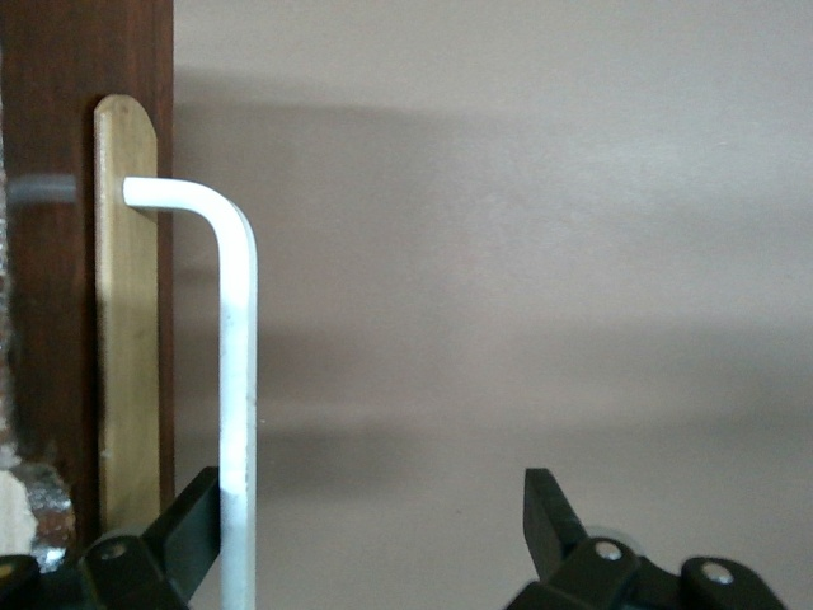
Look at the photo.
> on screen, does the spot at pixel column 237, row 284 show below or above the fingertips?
Above.
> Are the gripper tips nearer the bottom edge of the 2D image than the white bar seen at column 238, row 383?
Yes.
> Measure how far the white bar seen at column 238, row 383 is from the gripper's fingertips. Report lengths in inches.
2.6 in.
